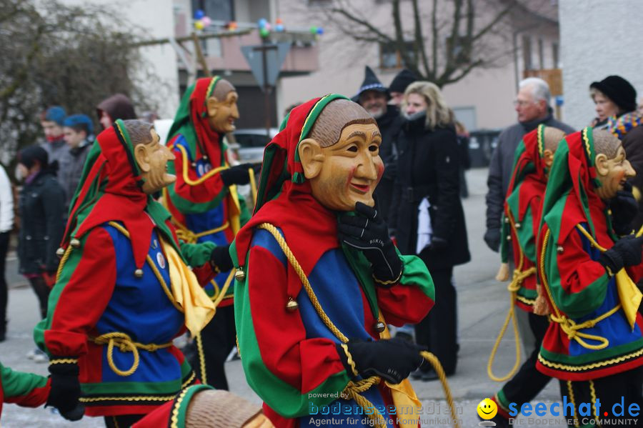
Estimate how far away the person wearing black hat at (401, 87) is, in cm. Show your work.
Endpoints: (412, 70), (390, 102)
Actual size ≈ 33.7 cm
Apparent size = √((412 − 390)² + (102 − 70)²) = 39 px
Focal length ≈ 860 px
Distance from the camera = focal length × actual size / apparent size = 860 × 33.7 / 39 = 743.1 cm
